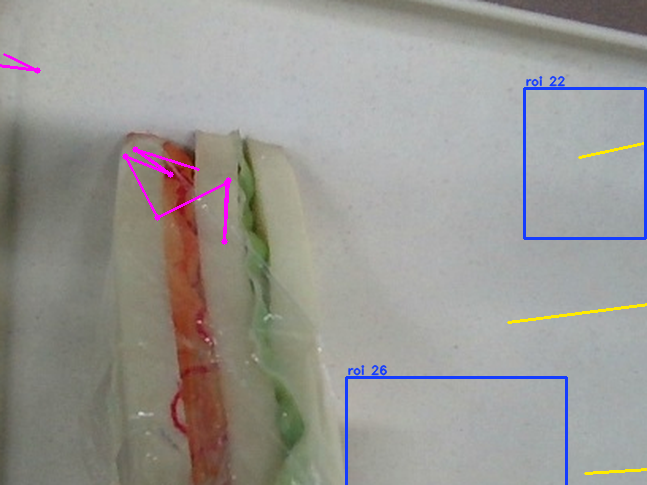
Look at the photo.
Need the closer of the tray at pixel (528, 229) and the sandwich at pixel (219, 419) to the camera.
sandwich

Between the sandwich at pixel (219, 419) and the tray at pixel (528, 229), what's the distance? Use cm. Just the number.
12.3

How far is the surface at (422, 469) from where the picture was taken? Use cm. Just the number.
21.4

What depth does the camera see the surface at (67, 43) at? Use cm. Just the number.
17.2

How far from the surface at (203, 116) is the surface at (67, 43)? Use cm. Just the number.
4.2

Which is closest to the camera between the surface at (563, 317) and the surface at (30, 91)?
surface at (30, 91)

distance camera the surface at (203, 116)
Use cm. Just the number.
18.1

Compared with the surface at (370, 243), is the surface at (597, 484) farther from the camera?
Yes.

